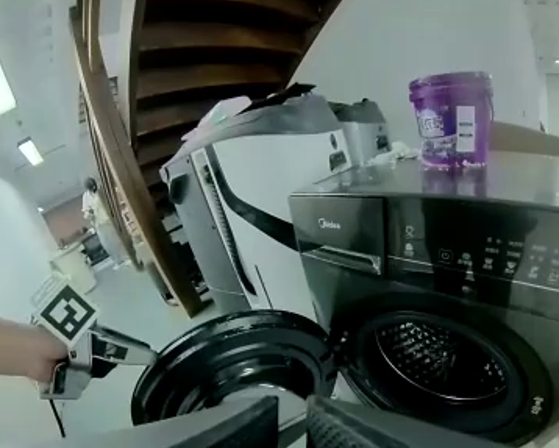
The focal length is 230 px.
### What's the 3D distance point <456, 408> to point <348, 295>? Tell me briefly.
39.5 cm or so.

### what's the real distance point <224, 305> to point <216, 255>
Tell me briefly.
That's roughly 29.7 cm.

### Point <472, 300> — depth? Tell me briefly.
That's 24.5 cm.

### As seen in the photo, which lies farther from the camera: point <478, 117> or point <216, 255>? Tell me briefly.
I think point <216, 255>.

